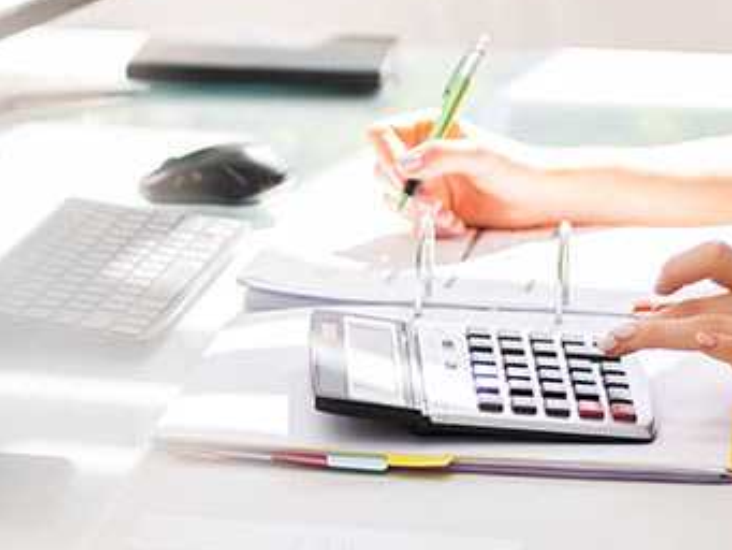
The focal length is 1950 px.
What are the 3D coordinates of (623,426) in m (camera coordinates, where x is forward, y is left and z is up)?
(0.96, -0.12, -0.07)

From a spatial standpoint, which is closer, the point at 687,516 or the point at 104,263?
the point at 687,516

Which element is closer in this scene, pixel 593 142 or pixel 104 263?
pixel 104 263

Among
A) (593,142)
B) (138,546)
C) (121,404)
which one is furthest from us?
(593,142)

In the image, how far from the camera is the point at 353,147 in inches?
60.6

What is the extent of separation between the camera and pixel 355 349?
3.34 ft

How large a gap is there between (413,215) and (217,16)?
100 cm

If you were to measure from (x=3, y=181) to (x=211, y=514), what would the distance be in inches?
23.8

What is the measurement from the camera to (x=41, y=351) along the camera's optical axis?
111cm

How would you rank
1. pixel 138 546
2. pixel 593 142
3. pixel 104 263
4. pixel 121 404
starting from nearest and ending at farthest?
1. pixel 138 546
2. pixel 121 404
3. pixel 104 263
4. pixel 593 142

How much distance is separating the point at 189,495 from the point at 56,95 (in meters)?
0.83

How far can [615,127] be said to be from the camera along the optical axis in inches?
62.7

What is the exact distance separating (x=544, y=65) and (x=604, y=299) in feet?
2.19

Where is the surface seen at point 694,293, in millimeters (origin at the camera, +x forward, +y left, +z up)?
(1154, -191, -11)

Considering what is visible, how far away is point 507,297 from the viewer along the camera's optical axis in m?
1.16

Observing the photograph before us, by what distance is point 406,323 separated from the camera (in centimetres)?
107

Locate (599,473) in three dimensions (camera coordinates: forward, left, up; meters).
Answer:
(0.94, -0.11, -0.09)

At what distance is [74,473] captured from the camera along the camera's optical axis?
94 cm

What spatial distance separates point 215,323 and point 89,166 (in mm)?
363

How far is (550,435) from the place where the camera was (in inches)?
37.8

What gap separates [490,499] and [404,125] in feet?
1.59

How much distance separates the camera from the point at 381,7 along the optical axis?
2225 millimetres

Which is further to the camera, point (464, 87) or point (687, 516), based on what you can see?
point (464, 87)
